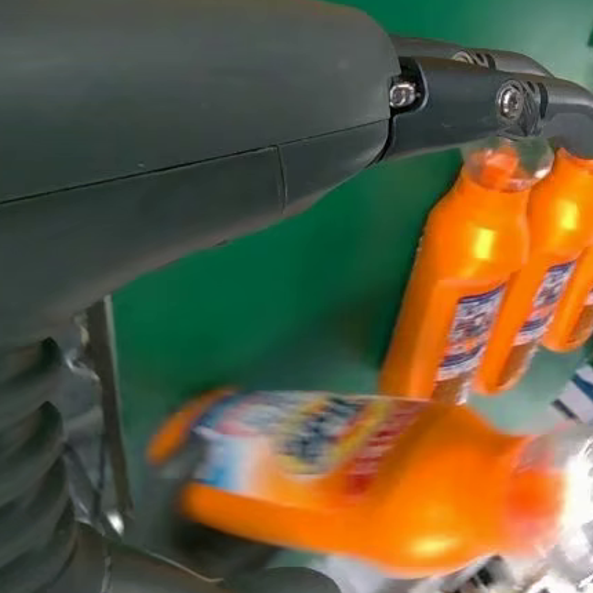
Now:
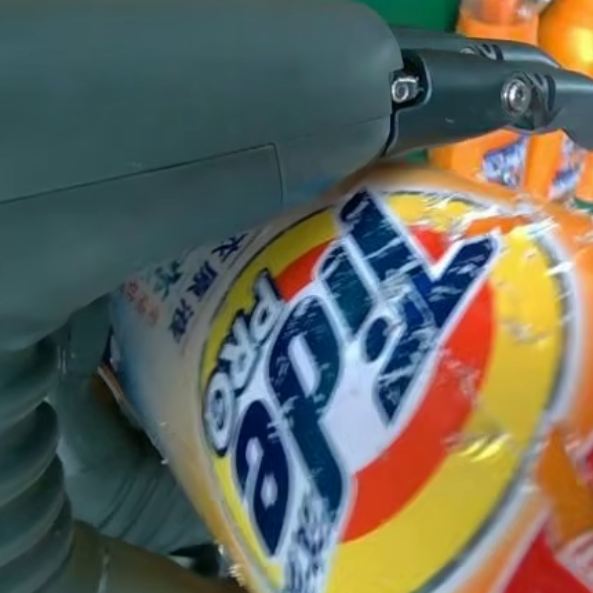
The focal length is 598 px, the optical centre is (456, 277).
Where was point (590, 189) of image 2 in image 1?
[556, 340]
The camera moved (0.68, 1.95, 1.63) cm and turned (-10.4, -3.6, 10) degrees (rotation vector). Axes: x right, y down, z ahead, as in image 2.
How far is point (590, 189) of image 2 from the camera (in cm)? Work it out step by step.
Match in image 1: (556, 340)
Lens distortion: small
Corrected for the turn = (556, 340) rotated by (10.4, 3.6, -10) degrees = (595, 210)
Shift in y = 210 - 189 = 21 px
Pixels from centre = 210 - 277 = -67 px
Depth = (focal length × move down - pixels from centre × move ahead) / shift = (598 × 1.95 - (-67) × 1.63) / 21 = (1166.1 - (-109.21)) / 21 = 1275.31 / 21 = 60.7 cm
